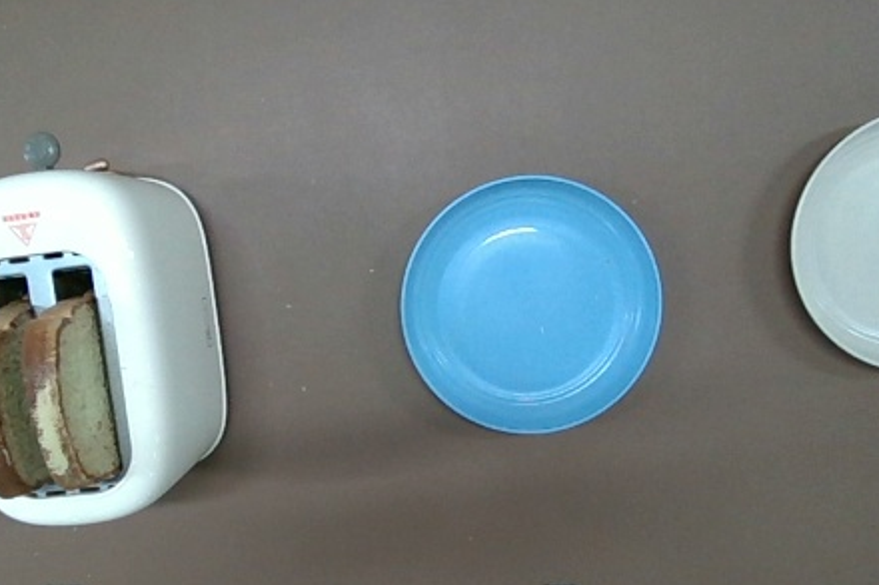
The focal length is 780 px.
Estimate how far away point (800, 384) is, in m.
0.61
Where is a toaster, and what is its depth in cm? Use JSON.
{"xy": [48, 236], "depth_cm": 46.5}
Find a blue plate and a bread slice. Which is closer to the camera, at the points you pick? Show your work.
Blue plate: at (532, 300), depth ≈ 61.0 cm
Bread slice: at (70, 406), depth ≈ 42.4 cm
Compare the depths: 42.4 < 61.0
Closer: bread slice
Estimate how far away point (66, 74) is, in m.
0.62
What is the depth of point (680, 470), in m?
0.62
